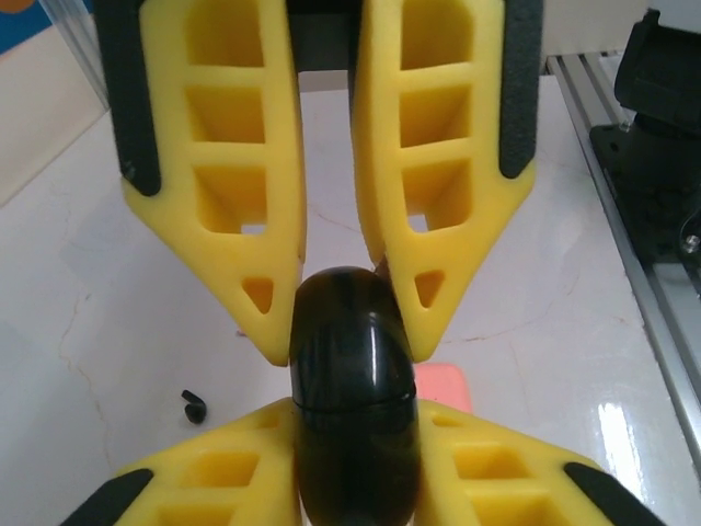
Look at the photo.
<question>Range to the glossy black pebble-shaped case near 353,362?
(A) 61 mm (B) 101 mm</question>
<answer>A</answer>
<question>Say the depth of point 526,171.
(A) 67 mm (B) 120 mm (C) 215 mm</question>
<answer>A</answer>
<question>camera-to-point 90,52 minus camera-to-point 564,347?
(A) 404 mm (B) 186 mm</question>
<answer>A</answer>
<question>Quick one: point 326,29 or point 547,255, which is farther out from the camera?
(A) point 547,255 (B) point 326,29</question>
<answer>A</answer>
